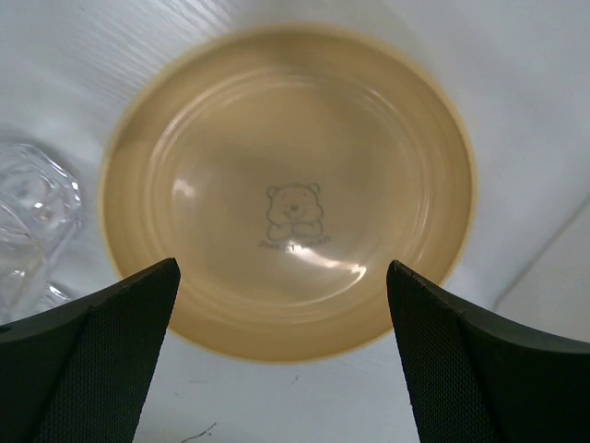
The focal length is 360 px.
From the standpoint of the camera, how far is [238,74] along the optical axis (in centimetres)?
17.7

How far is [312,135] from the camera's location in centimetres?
19.4

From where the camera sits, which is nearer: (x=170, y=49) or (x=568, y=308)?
(x=170, y=49)

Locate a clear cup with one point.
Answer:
(28, 221)

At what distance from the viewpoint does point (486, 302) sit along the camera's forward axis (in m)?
0.266

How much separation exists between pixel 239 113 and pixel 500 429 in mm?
166

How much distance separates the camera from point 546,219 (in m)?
0.235

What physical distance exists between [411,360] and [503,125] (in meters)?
0.154

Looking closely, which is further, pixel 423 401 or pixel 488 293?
pixel 488 293

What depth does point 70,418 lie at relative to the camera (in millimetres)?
79

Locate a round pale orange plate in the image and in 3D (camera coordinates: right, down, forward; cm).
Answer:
[288, 185], at (-0.4, -2.3, 20.6)

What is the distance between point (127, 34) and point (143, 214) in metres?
0.092

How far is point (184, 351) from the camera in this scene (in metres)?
0.262

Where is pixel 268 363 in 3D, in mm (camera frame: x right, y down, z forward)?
(-17, 90, 236)

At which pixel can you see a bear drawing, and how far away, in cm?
[292,212], 21.5 cm

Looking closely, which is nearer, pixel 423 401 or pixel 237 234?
pixel 423 401

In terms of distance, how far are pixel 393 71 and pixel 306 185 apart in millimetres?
74

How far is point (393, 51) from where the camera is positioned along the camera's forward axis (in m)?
0.170

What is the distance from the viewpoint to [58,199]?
0.198m

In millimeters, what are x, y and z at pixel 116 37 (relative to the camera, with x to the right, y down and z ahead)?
(-82, -86, 164)
